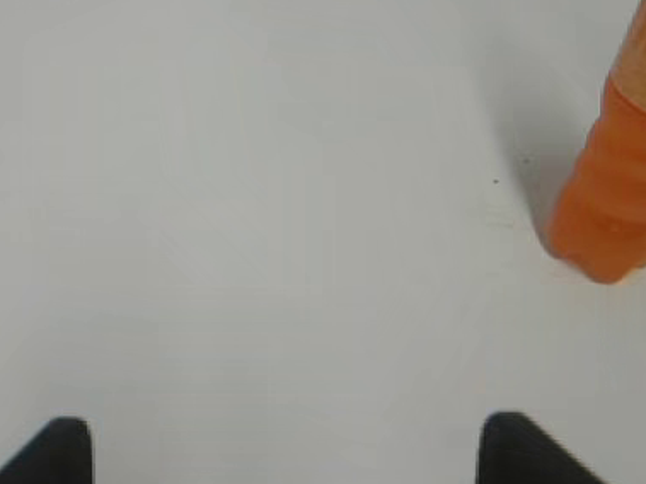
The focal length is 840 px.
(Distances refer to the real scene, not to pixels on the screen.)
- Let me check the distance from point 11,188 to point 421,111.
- 263 millimetres
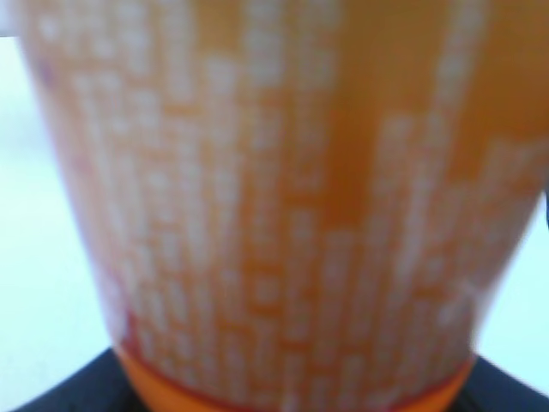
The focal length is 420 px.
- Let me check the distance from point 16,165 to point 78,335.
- 157 millimetres
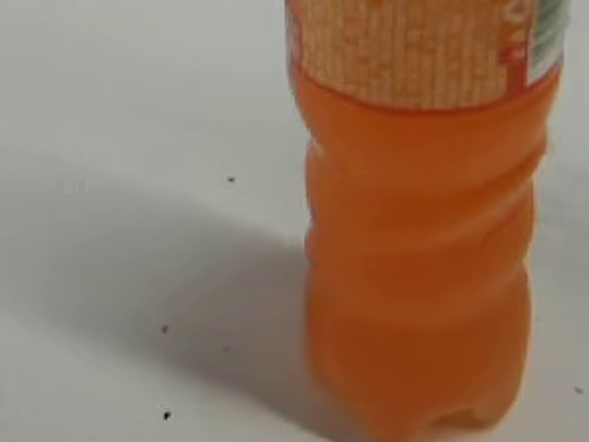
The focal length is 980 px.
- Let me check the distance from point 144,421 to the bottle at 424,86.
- 123 millimetres
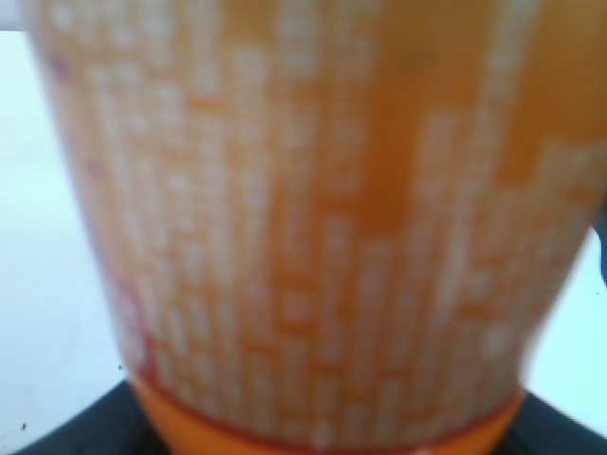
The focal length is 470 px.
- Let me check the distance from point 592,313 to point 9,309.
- 241 millimetres
